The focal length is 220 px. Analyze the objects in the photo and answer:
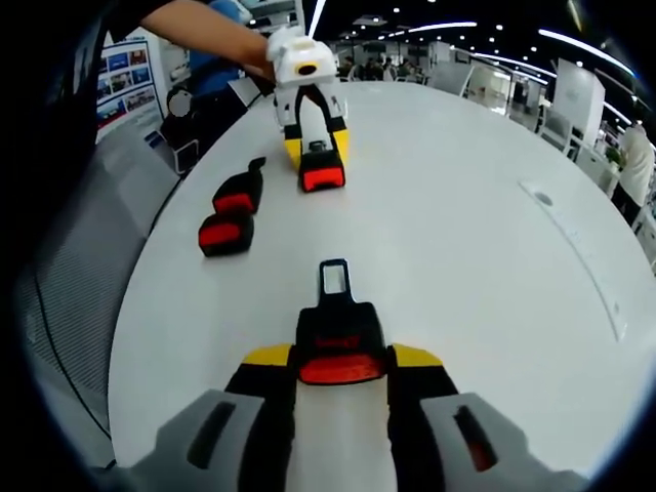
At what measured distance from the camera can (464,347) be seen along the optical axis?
117 millimetres

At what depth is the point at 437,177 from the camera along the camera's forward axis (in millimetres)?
251

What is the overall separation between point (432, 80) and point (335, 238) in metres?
1.765

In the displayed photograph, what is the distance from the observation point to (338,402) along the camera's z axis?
0.105 metres

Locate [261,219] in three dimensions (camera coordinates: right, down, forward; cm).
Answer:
(-8.0, -3.3, 22.0)

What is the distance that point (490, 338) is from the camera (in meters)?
0.117

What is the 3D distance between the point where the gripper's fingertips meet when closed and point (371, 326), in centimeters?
2.8

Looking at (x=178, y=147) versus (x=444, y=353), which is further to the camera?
(x=178, y=147)

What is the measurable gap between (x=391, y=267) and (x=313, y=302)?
66 millimetres

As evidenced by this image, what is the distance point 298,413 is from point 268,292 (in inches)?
3.66

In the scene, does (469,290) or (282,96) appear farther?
(282,96)

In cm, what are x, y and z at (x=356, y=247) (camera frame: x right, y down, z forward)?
(1.6, -0.3, 18.3)

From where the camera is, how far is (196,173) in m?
0.345

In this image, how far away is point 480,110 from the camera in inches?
26.47

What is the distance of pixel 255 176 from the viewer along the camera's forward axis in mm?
238

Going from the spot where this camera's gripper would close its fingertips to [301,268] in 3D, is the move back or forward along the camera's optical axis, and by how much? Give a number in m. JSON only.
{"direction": "forward", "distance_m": 0.048}

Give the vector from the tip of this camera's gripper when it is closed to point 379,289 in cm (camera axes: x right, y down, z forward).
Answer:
(2.7, -3.3, 2.9)

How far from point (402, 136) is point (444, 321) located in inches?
13.77

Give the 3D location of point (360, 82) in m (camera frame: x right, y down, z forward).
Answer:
(0.166, -1.213, 1.207)

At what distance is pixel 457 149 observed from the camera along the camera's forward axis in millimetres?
320

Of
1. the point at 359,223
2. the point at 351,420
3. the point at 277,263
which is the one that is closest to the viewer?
the point at 351,420

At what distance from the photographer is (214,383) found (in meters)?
0.112

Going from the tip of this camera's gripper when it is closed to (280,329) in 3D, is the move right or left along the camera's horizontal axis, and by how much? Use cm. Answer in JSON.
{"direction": "left", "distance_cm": 4.3}

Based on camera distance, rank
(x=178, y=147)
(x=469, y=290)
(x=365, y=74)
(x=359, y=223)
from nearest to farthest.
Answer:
(x=469, y=290) < (x=359, y=223) < (x=178, y=147) < (x=365, y=74)

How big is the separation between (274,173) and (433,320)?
0.270m

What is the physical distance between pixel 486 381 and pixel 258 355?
5.52 inches
